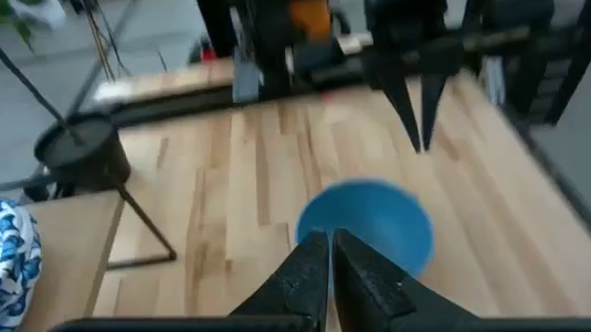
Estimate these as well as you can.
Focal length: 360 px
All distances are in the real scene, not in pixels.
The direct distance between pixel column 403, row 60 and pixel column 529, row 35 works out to 3.6 in.
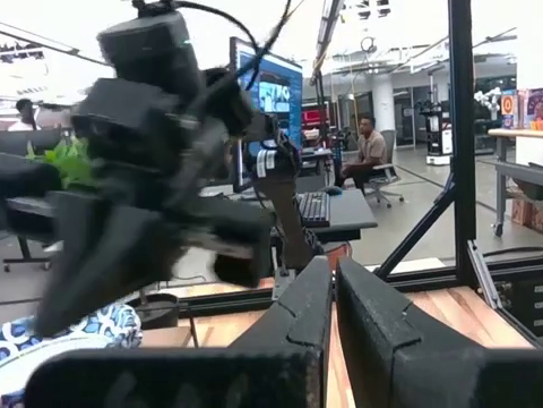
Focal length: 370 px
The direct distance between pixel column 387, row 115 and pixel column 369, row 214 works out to 168.6 in.
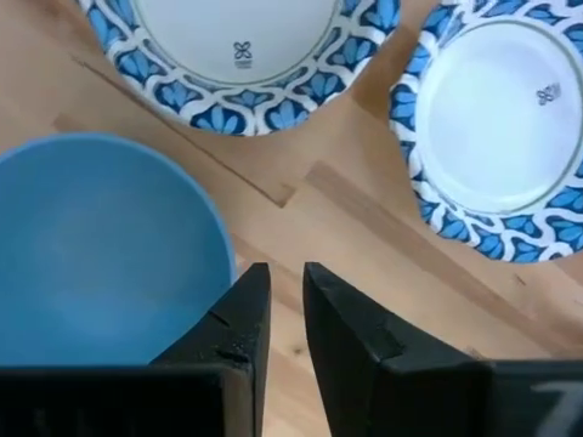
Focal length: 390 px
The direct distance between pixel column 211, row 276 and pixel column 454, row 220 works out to 6.1 in.
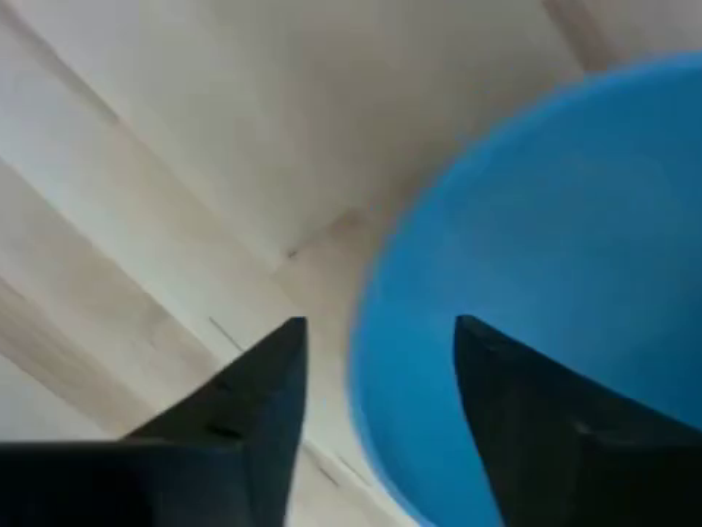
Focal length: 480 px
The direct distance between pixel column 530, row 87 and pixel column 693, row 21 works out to 2.0 in.
